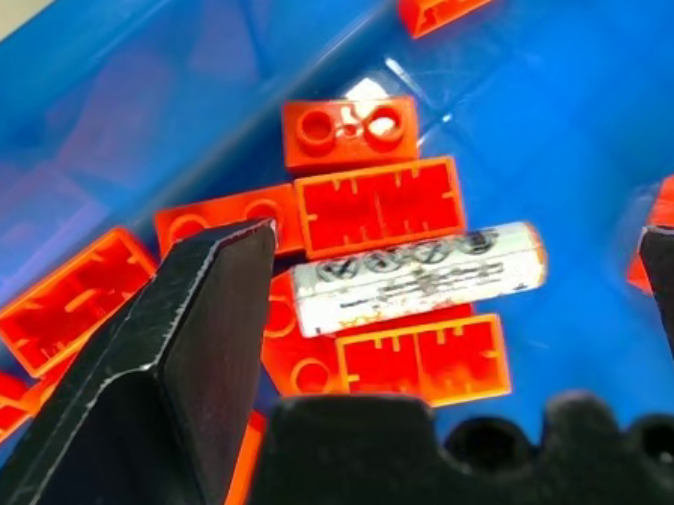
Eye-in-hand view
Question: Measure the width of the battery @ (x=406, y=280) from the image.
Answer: 1.4 cm

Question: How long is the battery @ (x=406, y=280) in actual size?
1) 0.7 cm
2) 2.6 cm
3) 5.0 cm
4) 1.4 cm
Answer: 3

